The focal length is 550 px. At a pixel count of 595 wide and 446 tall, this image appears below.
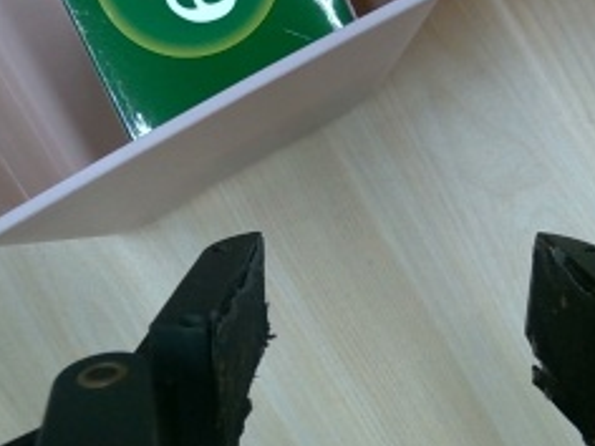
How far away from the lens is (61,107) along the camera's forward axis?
0.794 feet

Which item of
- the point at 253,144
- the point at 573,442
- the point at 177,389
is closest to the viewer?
the point at 177,389

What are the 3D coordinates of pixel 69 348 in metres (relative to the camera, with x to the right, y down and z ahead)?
(-0.097, 0.054, 0.242)

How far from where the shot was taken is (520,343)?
0.240 metres

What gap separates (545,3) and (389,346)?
0.560 ft

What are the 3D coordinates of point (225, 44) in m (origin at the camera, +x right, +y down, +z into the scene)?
(-0.020, -0.051, 0.162)

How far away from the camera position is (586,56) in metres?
0.241

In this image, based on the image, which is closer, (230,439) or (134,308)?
(230,439)

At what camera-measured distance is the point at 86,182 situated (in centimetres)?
11.1

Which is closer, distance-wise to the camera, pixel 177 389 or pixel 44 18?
pixel 177 389

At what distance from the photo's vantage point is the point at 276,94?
0.128m

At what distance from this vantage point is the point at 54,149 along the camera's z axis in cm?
24.2

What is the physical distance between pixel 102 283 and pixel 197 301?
0.178 meters

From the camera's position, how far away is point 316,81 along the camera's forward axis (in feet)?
0.459

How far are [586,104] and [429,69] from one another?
0.074m

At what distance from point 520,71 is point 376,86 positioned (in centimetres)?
7.1

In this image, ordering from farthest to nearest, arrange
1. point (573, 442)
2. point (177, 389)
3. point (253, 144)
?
point (573, 442) > point (253, 144) > point (177, 389)

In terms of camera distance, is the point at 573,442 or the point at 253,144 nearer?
the point at 253,144

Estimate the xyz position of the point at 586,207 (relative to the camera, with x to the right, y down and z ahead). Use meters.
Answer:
(0.133, -0.007, 0.240)

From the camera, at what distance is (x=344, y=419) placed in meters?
0.241

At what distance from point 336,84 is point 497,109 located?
114 millimetres

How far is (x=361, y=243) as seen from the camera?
0.792 feet

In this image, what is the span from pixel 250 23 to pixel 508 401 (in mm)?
194
